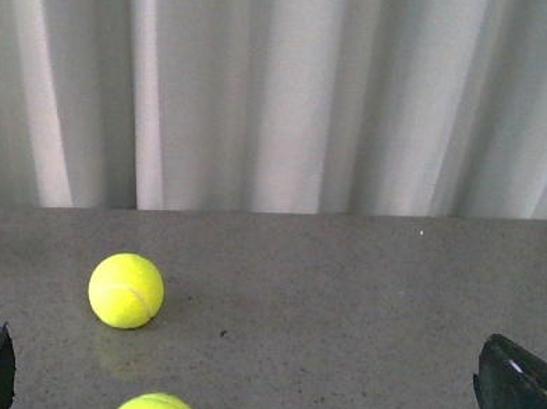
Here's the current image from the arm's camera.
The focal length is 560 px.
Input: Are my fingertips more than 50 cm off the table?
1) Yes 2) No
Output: 2) No
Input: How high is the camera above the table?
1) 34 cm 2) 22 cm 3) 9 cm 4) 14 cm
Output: 1) 34 cm
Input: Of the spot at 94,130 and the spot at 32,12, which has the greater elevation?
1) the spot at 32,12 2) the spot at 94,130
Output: 1) the spot at 32,12
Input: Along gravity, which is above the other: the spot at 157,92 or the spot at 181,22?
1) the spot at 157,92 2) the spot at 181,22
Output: 2) the spot at 181,22
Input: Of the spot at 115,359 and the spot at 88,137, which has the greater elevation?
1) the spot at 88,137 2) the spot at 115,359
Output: 1) the spot at 88,137
